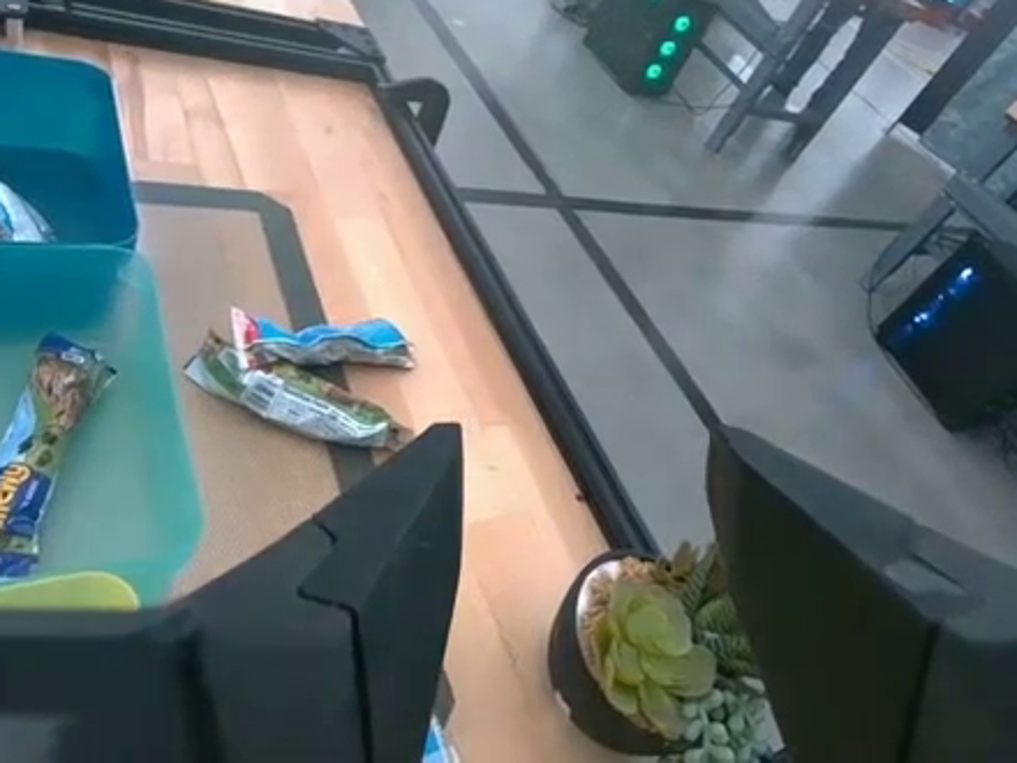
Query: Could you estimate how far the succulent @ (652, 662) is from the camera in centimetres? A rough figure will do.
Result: 35
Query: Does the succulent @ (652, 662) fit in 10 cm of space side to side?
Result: Yep
